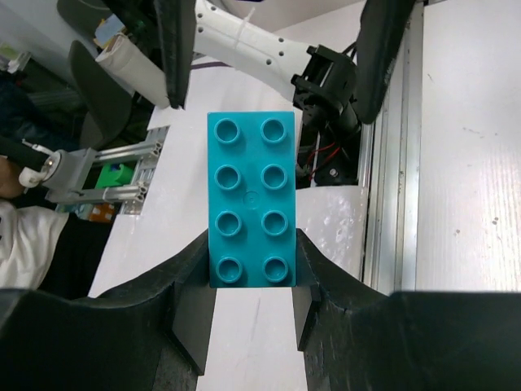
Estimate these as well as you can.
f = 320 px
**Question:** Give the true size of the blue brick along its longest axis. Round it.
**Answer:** Around 6 cm, longest side.

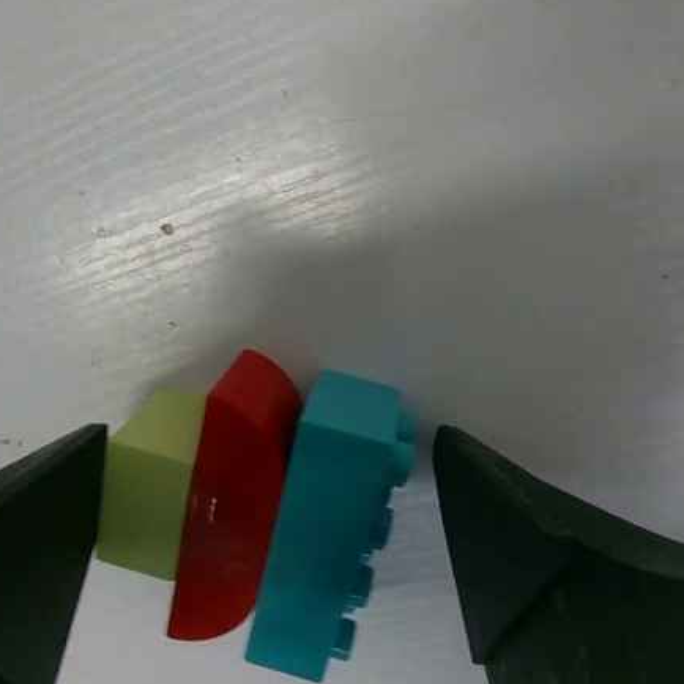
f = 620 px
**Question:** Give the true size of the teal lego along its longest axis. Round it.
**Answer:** Around 7 cm, longest side.

